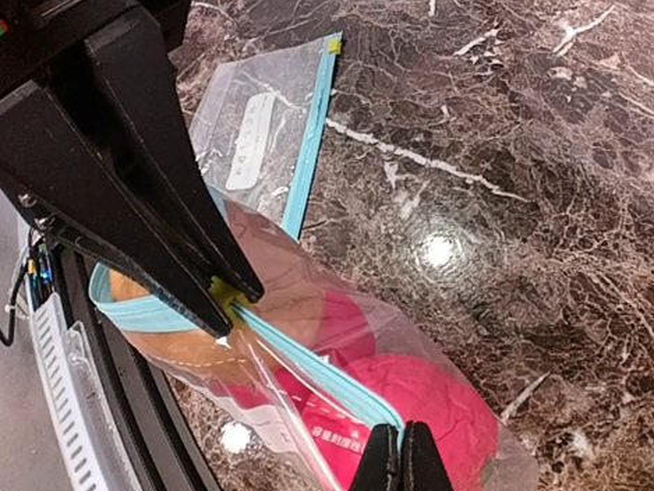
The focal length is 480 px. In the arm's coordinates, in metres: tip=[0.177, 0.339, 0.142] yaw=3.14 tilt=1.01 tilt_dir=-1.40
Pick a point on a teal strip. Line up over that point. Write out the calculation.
Teal strip: pixel (296, 205)
Where the gripper would land: (442, 446)
Offset right in the picture ≈ -0.109 m
Offset up in the picture ≈ 0.152 m
Picture right, in the arm's axes = (cos(yaw), sin(yaw)) = (cos(3.14), sin(3.14)) = (-1.000, 0.002)
Picture up, in the arm's axes = (-sin(yaw), cos(yaw)) = (-0.002, -1.000)
Move = offset right × picture right + offset up × picture up = -0.109 × (-1.000, 0.002) + 0.152 × (-0.002, -1.000) = (0.109, -0.152) m
Goal = tip + move = (0.177, 0.339) + (0.109, -0.152) = (0.286, 0.187) m
Length of the move = √(0.109² + (-0.152)²) = 0.187 m
Lined up already (within 0.02 m)? 0.187 ≥ 0.02, so no
